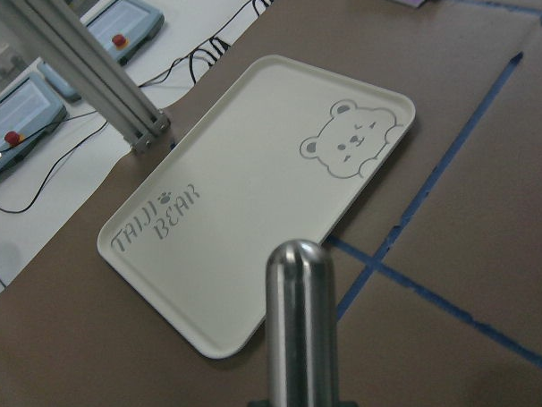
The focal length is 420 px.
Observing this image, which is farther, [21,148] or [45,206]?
[21,148]

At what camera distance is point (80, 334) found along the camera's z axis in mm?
499

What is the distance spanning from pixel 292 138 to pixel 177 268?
21.8cm

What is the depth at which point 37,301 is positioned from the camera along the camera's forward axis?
0.55 m

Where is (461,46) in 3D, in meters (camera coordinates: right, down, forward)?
(0.239, -0.198, 0.521)

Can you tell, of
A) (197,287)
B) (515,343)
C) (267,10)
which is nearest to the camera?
(515,343)

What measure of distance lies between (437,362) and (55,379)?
0.42m

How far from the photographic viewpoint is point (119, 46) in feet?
3.08

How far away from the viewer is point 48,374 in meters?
0.49

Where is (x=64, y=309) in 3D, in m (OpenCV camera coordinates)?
(-0.259, 0.134, 0.526)

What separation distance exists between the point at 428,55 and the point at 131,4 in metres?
0.79

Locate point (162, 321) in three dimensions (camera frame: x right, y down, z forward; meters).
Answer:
(-0.122, 0.133, 0.471)

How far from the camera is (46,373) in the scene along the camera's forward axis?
0.49 meters

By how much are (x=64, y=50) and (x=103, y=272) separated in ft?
0.89

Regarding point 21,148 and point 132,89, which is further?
point 21,148

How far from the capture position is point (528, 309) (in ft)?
1.17

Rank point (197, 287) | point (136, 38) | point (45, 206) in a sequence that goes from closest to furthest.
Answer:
point (197, 287), point (45, 206), point (136, 38)

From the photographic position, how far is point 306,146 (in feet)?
1.72

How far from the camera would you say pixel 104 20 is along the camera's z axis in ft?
3.38

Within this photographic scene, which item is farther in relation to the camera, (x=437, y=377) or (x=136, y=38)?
(x=136, y=38)

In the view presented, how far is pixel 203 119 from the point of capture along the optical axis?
59.2 centimetres

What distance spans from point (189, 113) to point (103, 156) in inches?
10.47

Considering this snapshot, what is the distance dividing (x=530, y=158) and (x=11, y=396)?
0.64m
